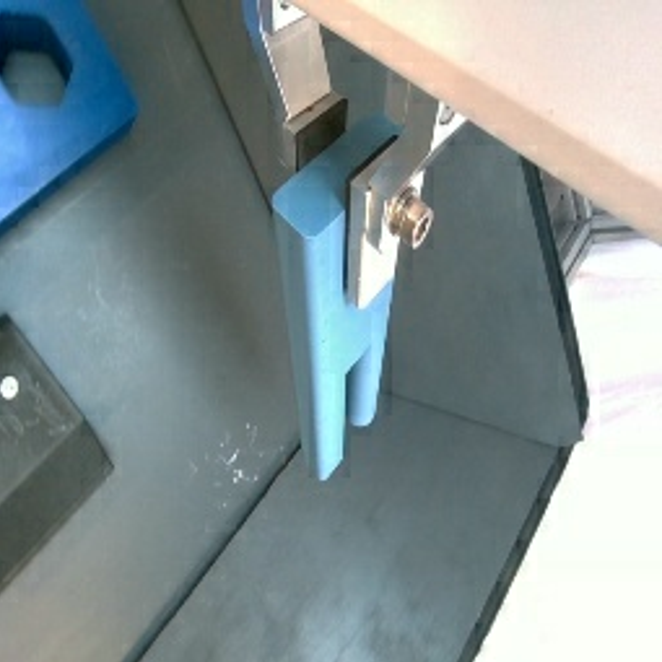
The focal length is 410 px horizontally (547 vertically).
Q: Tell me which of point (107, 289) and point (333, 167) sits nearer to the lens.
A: point (333, 167)
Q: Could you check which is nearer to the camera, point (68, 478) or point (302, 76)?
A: point (302, 76)
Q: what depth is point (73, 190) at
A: roughly 295 millimetres
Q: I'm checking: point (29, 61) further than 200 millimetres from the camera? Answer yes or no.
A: yes
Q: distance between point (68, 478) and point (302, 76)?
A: roughly 273 millimetres
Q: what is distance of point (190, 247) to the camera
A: roughly 347 millimetres
